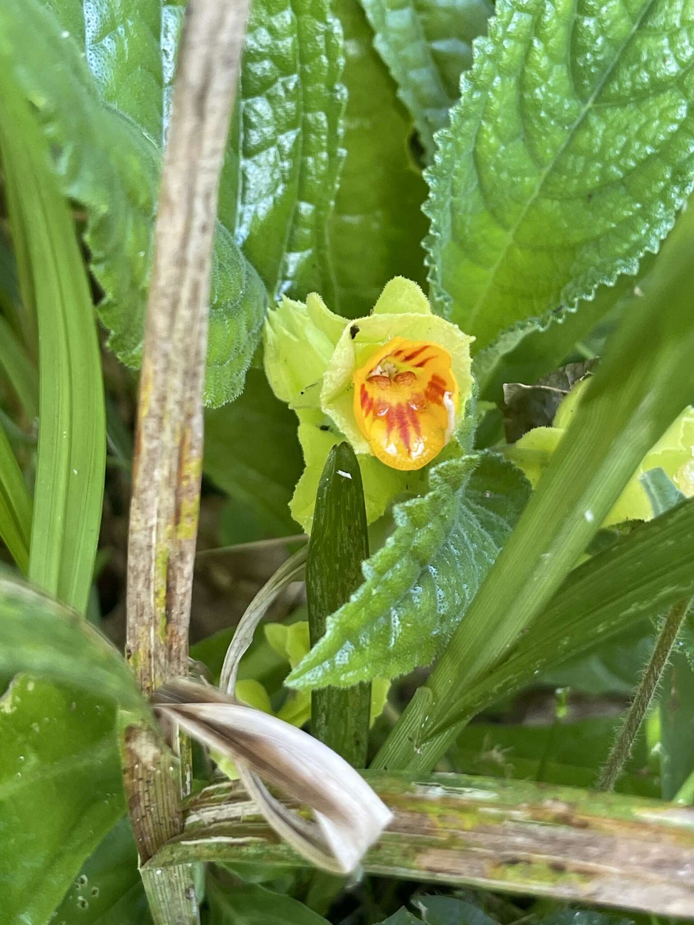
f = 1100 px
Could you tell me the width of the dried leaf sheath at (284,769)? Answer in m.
0.010
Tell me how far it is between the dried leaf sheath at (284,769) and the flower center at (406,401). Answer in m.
0.062
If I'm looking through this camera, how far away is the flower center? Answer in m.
0.167
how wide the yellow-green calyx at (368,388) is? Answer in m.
0.029
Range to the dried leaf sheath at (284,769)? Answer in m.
0.126
